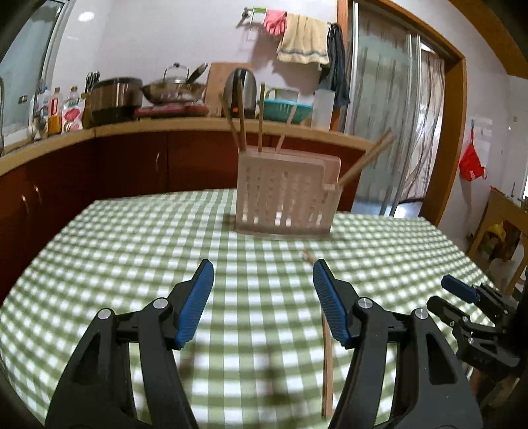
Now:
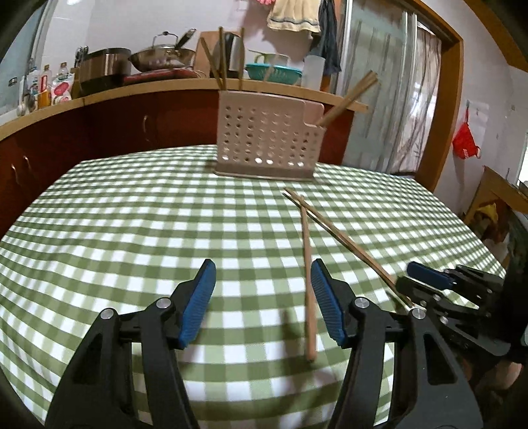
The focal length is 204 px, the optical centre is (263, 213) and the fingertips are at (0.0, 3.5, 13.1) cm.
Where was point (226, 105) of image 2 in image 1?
[247, 166]
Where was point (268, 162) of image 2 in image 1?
[287, 223]
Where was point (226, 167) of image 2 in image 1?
[245, 228]
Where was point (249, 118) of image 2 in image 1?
[269, 180]
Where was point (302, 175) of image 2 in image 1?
[319, 233]
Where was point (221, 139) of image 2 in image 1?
[241, 200]
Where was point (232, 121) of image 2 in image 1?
[252, 182]
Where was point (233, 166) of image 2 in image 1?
[252, 228]
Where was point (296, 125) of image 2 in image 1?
[315, 186]
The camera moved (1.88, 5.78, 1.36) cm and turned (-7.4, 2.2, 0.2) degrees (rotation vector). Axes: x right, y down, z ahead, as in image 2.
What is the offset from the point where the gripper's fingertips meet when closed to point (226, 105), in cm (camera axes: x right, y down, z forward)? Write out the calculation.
Match in image 1: (247, 166)
Lens distortion: too large to triangulate
Depth: about 28.1 cm
Right of the camera: about -5.8 cm
Down from the camera: about -16.7 cm
Offset = (right, down, depth) - fingertips = (-5.8, -16.7, 28.1) - (0.0, 3.5, 13.1) = (-5.8, -20.2, 15.0) cm
Is that point where the fingertips would close? no
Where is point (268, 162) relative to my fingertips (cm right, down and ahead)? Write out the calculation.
Match in image 1: (287, 223)
Lens distortion: small
With the camera's turn undone = (287, 223) rotated by (7.4, -2.2, -0.2) degrees = (279, 197)
Disparity in y = 197 - 162 = 35 px
Pixels from centre = 197 - 213 = -16 px
Depth = (focal length * move down - pixels from centre * move ahead) / disparity = (204 * 5.78 - (-16) * 1.36) / 35 = (1179.12 - (-21.76)) / 35 = 1200.88 / 35 = 34.3 cm
Right of the camera = (x - centre x) * depth / focal length = (268 - 263) * 34.3 / 204 = 0.8 cm
Down from the camera = (y - centre y) * depth / focal length = (162 - 213) * 34.3 / 204 = -8.6 cm
Offset = (right, down, depth) - fingertips = (0.8, -8.6, 34.3) - (0.0, 3.5, 13.1) = (0.8, -12.1, 21.2) cm
Is that point where the fingertips would close? no
